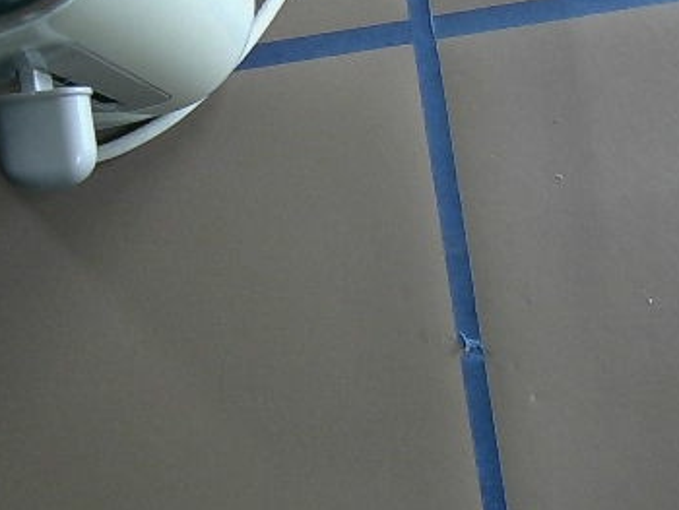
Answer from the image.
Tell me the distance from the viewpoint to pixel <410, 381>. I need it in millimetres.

Looks like 369 millimetres.

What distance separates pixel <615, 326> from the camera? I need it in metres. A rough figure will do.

I'd estimate 0.36 metres.

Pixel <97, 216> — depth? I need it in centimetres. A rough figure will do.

I'd estimate 38 centimetres.

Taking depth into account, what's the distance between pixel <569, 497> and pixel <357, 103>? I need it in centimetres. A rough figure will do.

About 18 centimetres.

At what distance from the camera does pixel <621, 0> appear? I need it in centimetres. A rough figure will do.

I'd say 36 centimetres.

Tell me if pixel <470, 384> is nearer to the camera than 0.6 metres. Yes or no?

Yes.

